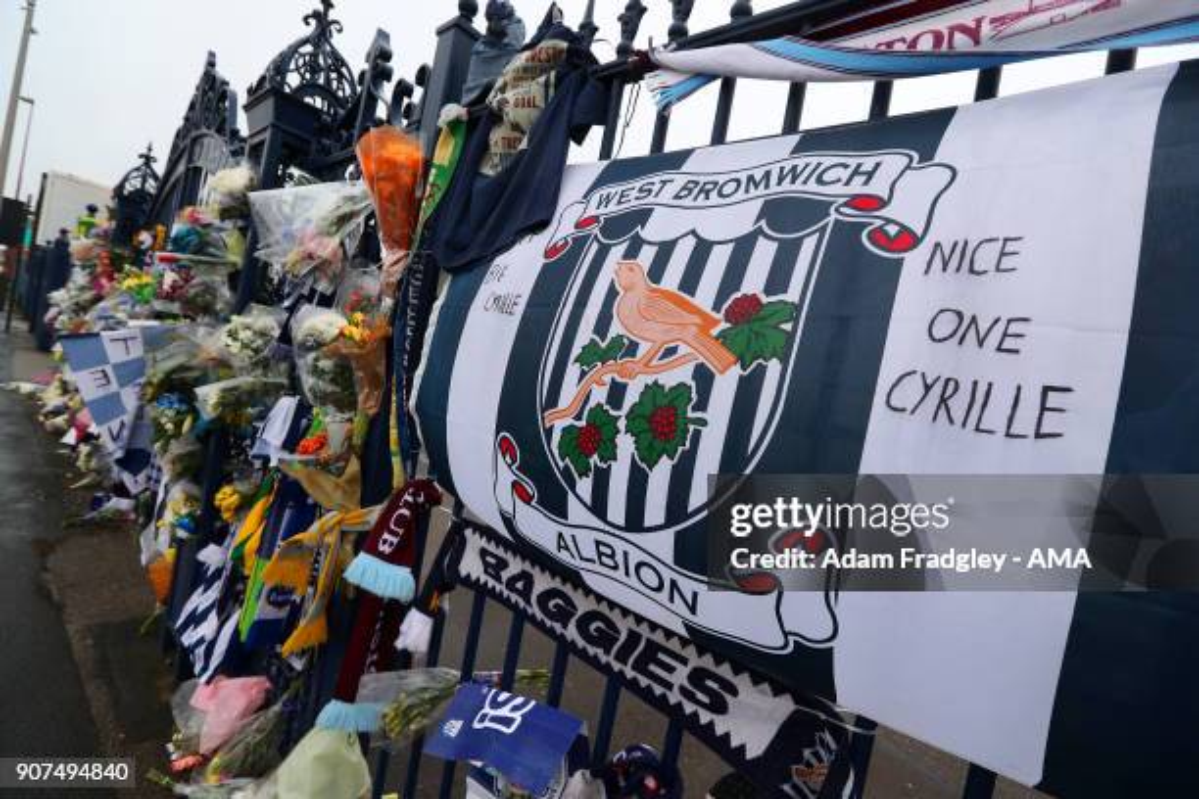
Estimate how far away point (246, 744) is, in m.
2.217
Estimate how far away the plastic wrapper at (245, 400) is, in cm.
261.3
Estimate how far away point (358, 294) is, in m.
2.340
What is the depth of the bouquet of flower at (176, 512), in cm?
314.6
